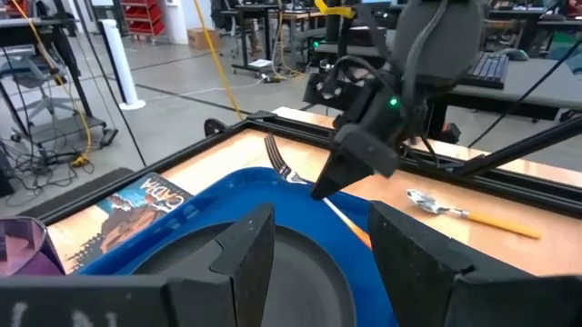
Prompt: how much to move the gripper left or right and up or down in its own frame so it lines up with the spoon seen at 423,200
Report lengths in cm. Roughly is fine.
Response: Shift 21 centimetres right and 17 centimetres down.

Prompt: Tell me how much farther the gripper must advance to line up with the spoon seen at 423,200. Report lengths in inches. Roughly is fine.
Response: I'd say 14 inches.

